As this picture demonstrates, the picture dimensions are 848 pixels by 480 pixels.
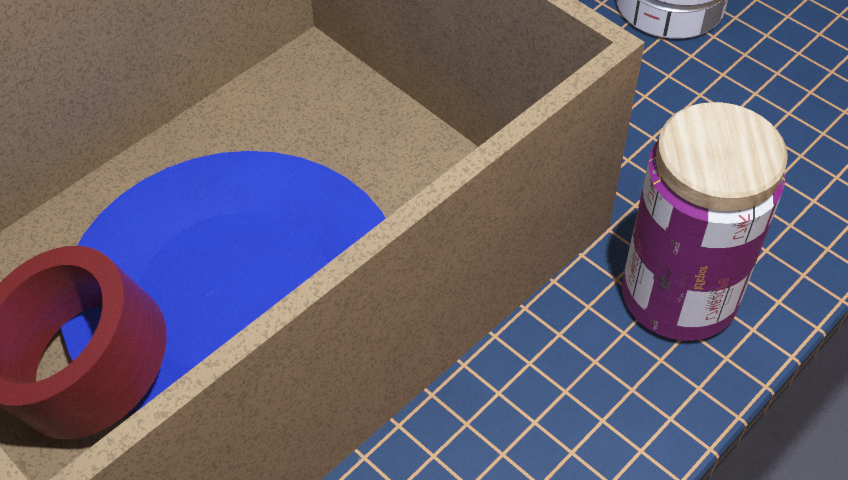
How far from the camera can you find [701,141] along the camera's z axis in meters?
0.62

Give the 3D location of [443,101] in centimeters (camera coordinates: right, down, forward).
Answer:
(1.4, -9.8, 80.4)

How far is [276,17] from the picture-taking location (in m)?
0.84

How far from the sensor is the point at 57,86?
0.73 meters

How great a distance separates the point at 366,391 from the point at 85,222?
0.854 ft

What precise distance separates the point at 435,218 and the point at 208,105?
324mm

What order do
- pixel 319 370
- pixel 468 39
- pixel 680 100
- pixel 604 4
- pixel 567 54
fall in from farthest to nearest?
pixel 604 4 > pixel 680 100 > pixel 468 39 > pixel 567 54 > pixel 319 370

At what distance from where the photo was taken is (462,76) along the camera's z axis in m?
0.77

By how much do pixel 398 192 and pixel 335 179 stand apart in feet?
0.15

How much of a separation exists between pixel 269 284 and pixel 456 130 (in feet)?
0.60

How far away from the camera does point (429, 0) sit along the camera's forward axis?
741mm

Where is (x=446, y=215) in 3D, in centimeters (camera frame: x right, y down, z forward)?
(1.1, -1.2, 57.6)

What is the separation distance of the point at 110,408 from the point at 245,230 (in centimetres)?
16.6

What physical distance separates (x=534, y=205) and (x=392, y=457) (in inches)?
6.68

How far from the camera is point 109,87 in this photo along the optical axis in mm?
762

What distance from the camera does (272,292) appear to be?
28.73 inches

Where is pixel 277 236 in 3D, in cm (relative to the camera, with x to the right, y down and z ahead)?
(-9.8, -0.2, 75.6)

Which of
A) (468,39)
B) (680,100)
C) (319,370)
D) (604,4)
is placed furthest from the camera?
(604,4)

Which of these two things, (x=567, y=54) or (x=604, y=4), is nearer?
(x=567, y=54)

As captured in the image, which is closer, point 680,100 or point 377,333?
point 377,333

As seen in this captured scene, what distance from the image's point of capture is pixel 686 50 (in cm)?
86.4

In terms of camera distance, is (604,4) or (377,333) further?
(604,4)

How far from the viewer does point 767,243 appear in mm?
755
